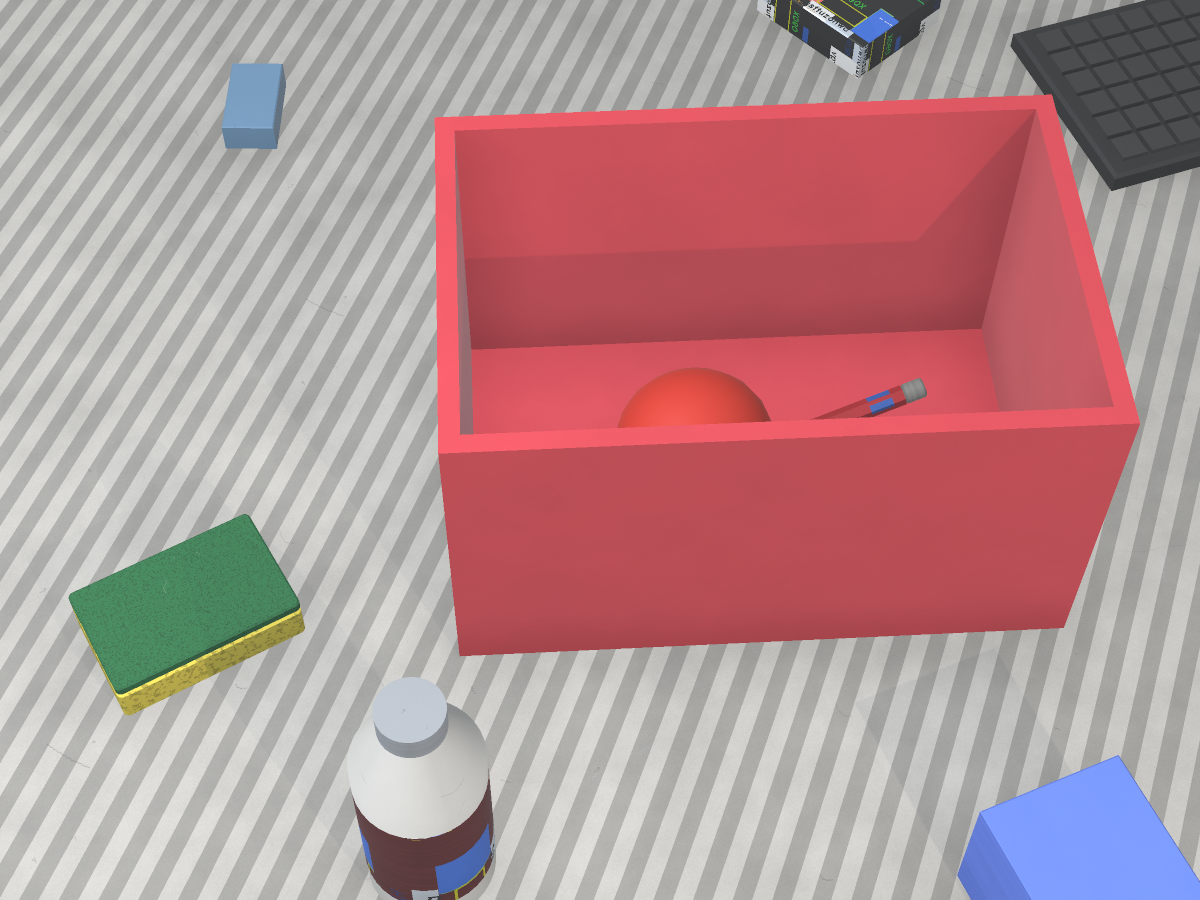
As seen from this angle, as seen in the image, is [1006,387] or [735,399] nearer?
[735,399]

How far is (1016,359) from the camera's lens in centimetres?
102.3

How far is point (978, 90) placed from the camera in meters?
1.213

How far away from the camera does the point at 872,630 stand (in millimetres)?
981

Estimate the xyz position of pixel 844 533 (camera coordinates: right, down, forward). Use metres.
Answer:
(0.112, 0.038, 0.909)

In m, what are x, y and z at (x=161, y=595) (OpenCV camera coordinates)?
(-0.213, 0.071, 0.966)

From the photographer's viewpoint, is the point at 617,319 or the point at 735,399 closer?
the point at 735,399

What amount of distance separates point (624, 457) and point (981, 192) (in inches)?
10.88

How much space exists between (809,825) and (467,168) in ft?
1.166

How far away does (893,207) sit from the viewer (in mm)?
1015

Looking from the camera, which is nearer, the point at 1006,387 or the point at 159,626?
the point at 159,626

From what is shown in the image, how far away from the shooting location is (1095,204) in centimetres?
115.8

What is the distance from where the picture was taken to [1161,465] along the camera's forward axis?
1.048m

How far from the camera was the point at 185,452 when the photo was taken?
3.447 ft

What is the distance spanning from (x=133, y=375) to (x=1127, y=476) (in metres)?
0.534

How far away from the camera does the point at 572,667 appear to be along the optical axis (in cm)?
97.5

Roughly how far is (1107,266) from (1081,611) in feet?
0.765

